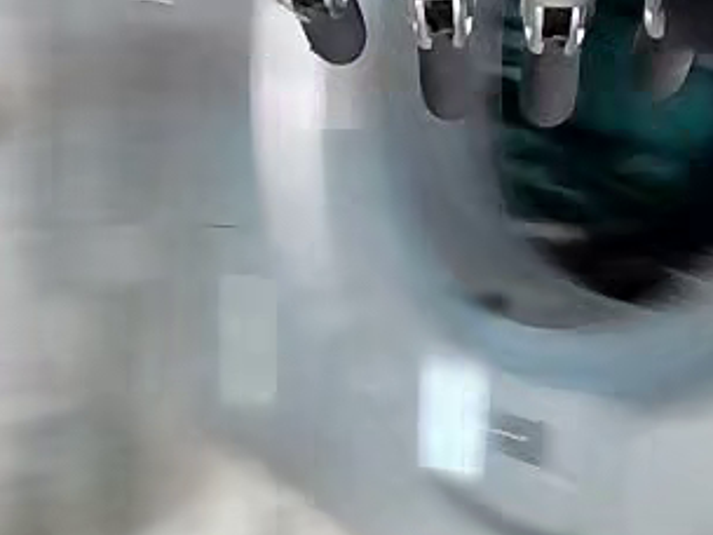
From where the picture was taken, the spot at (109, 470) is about 62.5 cm away.
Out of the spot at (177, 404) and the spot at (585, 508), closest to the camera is the spot at (585, 508).
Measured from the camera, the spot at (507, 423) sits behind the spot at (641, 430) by 8.1 cm.
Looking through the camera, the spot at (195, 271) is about 62.7 cm away.
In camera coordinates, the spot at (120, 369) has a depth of 61.8 cm.
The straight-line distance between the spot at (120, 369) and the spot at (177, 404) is 5.1 cm.
